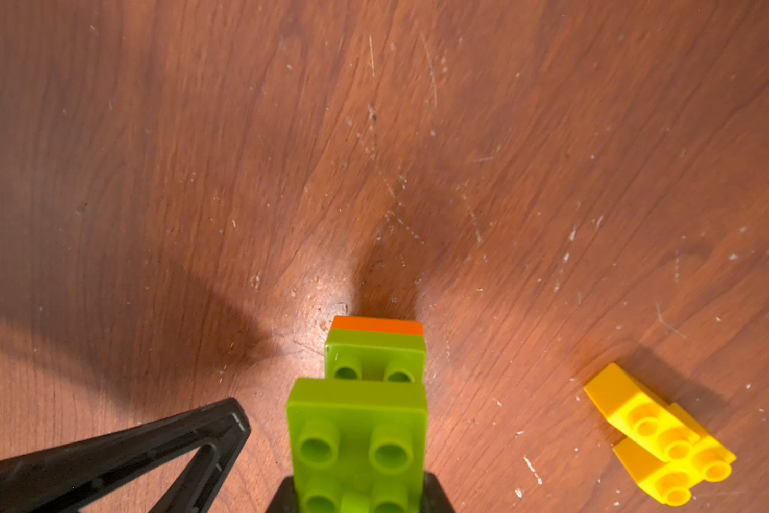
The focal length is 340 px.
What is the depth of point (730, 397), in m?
0.143
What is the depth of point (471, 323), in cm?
14.0
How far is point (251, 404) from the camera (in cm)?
16.6
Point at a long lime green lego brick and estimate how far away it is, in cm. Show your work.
Pixel: (378, 356)
Edge pixels: (325, 353), (425, 358)
Apparent size = √((425 − 325)² + (358 − 353)²) = 100 px
Real size ≈ 3.0 cm
Depth = focal length × real size ÷ apparent size = 340 × 3.0 ÷ 100 = 10.2 cm
